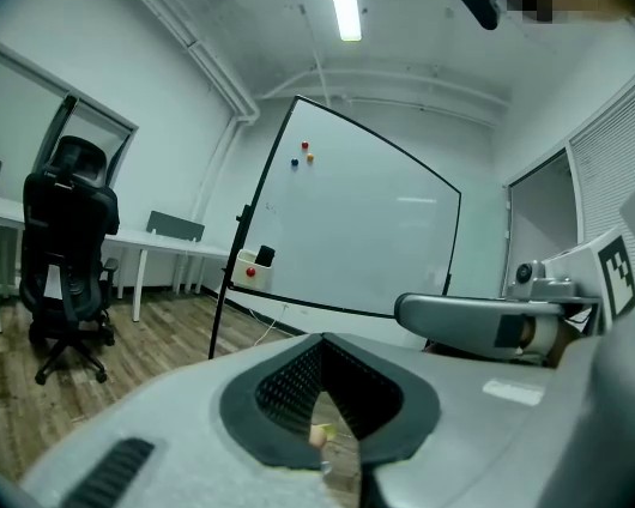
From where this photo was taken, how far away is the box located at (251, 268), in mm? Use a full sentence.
The camera is separated from the box located at (251, 268) by 572mm.
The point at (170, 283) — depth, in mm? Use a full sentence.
Seen from the camera, the point at (170, 283) lies at a depth of 2116mm.
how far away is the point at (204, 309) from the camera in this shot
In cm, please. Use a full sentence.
The point at (204, 309) is at a depth of 206cm.
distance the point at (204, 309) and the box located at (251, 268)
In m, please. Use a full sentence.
Taking depth into account, the point at (204, 309) and the box located at (251, 268) are 2.04m apart.
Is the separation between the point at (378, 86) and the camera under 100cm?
no
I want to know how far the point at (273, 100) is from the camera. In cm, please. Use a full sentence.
The z-distance from the camera to the point at (273, 100) is 233cm.
